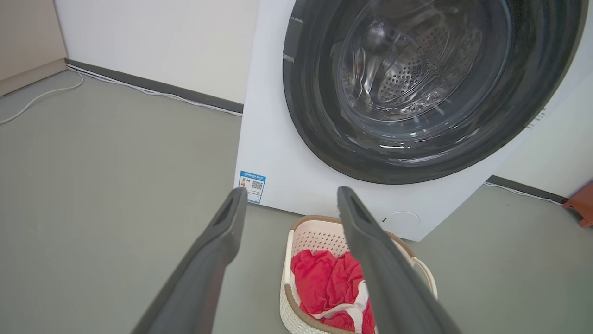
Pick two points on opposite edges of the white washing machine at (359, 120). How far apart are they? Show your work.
Actual size ≈ 64.2 cm
Endpoints: (242, 120), (539, 120)
Size in the image = 539 - 242 = 297 px
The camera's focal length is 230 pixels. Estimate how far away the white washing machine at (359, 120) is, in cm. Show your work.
Distance from the camera = focal length · actual size / size in the image = 230 · 64.2 / 297 = 49.7 cm
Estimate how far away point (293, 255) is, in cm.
60.8
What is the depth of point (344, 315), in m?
0.446
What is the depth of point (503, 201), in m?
1.179
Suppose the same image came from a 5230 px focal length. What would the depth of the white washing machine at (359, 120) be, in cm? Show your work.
Distance from the camera = focal length · actual size / size in the image = 5230 · 64.2 / 297 = 1130.5 cm
